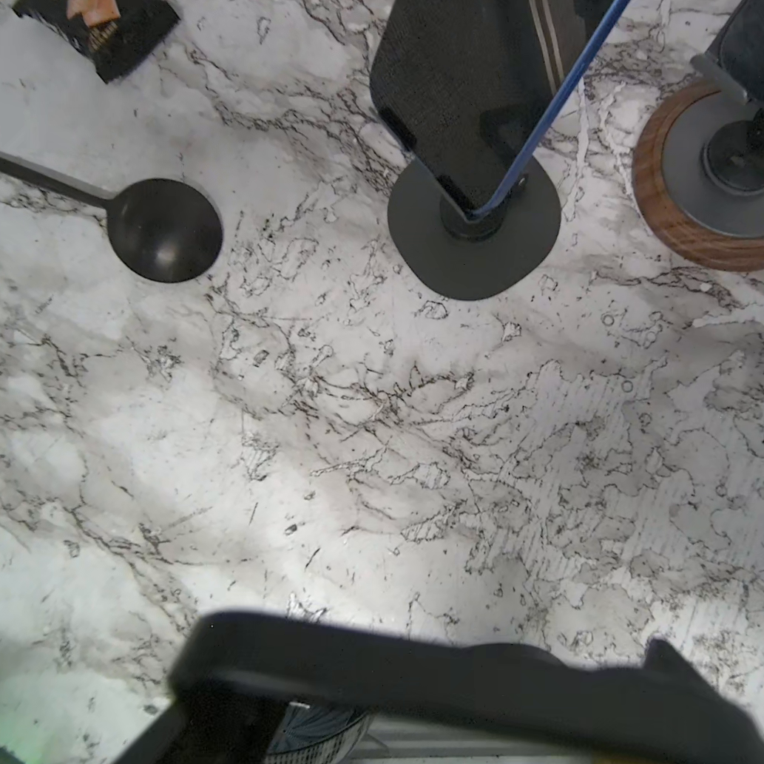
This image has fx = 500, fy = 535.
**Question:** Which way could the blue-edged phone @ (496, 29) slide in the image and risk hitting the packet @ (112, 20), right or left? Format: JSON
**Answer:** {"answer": "left"}

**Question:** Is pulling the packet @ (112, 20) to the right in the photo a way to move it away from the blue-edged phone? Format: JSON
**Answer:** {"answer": "no"}

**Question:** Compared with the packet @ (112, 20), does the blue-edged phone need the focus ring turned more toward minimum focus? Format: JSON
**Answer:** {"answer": "yes"}

